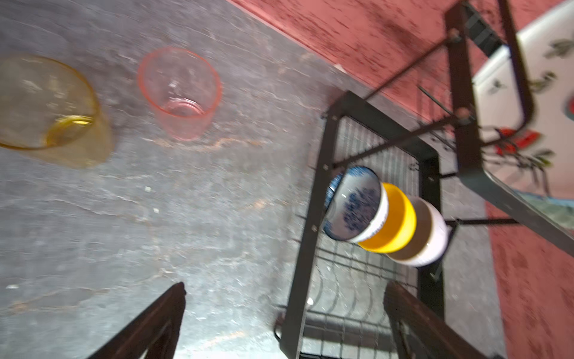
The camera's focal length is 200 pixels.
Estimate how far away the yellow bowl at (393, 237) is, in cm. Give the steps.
Actual size ~ 9.1 cm
Edges: (380, 252), (404, 194)
Apparent size = sqrt((404 - 380)**2 + (252 - 194)**2) = 63 px
Distance from the camera = focal length * actual size / apparent size = 200 * 9.1 / 63 = 28.9 cm
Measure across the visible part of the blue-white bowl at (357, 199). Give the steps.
Actual size ~ 8.3 cm
Edges: (325, 202), (388, 206)
Apparent size = sqrt((388 - 325)**2 + (206 - 202)**2) = 63 px
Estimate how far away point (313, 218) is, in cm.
30.5
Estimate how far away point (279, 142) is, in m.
0.371
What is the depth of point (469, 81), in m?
0.173
